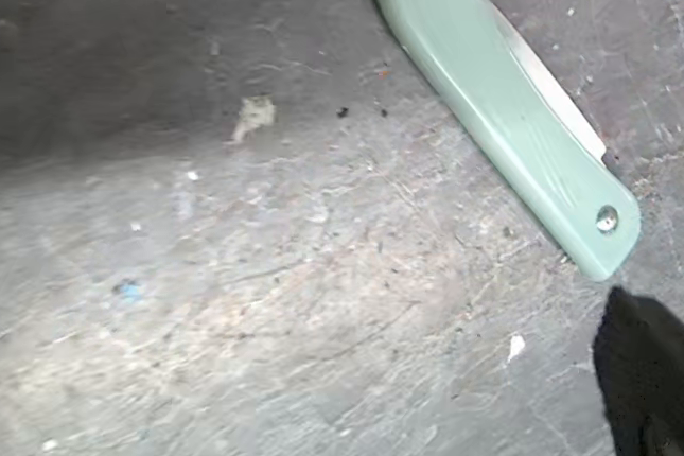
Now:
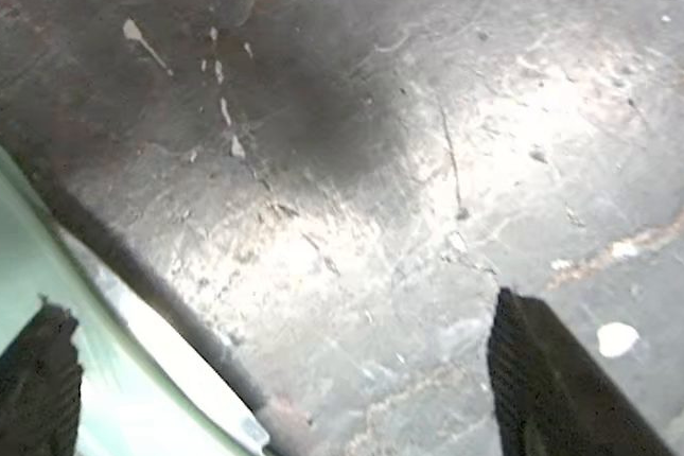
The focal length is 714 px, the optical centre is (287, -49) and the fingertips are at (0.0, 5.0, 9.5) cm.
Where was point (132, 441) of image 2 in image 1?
[527, 130]
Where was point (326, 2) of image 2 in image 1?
out of view
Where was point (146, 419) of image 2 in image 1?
[539, 117]
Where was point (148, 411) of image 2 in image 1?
[539, 112]
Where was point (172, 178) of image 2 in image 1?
out of view
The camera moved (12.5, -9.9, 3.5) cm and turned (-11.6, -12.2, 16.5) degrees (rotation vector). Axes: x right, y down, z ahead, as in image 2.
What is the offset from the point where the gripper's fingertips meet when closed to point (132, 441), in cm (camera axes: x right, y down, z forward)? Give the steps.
Same point in image 1: (527, 130)
Lens distortion: small
Corrected for the turn = (527, 130) rotated by (11.6, 12.2, -16.5) degrees = (728, -110)
Parallax in x = 728 − 132 = 596 px
Pixels from centre = 728 − 287 = 441 px
Depth = (focal length × move right − pixels from centre × move ahead) ÷ parallax = (714 × 12.5 − 441 × 3.5) ÷ 596 = (8925 − 1543.5) ÷ 596 = 7381.5 ÷ 596 = 12.4 cm
Right of the camera ≈ -2.7 cm
Down from the camera ≈ 8.0 cm
From the fingertips = (right, down, depth) − fingertips = (-2.7, 8.0, 12.4) − (0.0, 5.0, 9.5) = (-2.7, 3.0, 2.9) cm
Between the fingers? no
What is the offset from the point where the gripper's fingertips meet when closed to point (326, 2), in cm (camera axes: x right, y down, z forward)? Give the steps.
Same point in image 1: out of view, so can't triangulate
Depth by eye ≈ 12.1 cm
Right of the camera = (x − centre x) × depth ÷ focal length = (326 − 287) × 12.1 ÷ 714 = 0.7 cm
Down from the camera = (y − centre y) × depth ÷ focal length = (2 − (-49)) × 12.1 ÷ 714 = 0.9 cm
From the fingertips = (right, down, depth) − fingertips = (0.7, 0.9, 12.1) − (0.0, 5.0, 9.5) = (0.7, -4.1, 2.6) cm
Between the fingers? no
